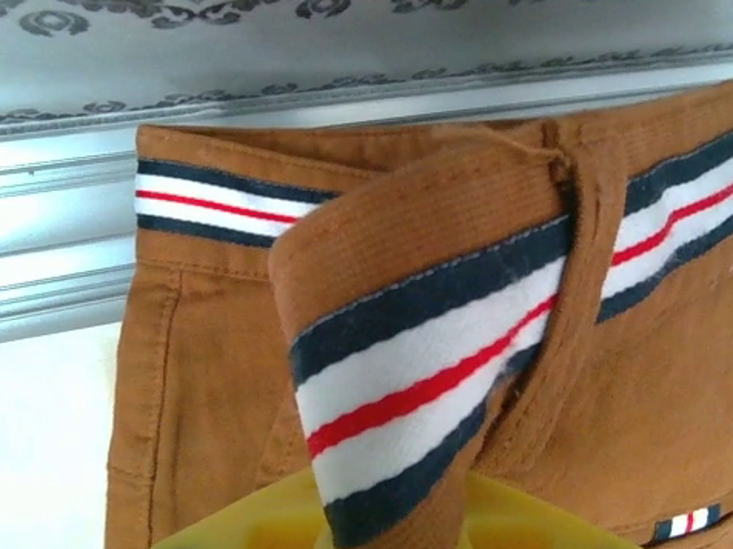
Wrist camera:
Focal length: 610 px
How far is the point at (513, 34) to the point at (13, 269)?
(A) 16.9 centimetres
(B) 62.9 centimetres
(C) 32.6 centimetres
(A)
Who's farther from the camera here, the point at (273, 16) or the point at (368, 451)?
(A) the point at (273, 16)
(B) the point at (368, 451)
(A)
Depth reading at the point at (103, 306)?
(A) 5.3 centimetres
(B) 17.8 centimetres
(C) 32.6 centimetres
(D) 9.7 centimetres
(B)
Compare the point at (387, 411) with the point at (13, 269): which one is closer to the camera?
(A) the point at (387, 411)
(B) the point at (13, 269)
(A)
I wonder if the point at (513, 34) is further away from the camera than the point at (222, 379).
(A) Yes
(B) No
(A)
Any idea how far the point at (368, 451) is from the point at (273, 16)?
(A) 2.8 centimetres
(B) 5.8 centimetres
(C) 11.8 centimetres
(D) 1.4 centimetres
(C)
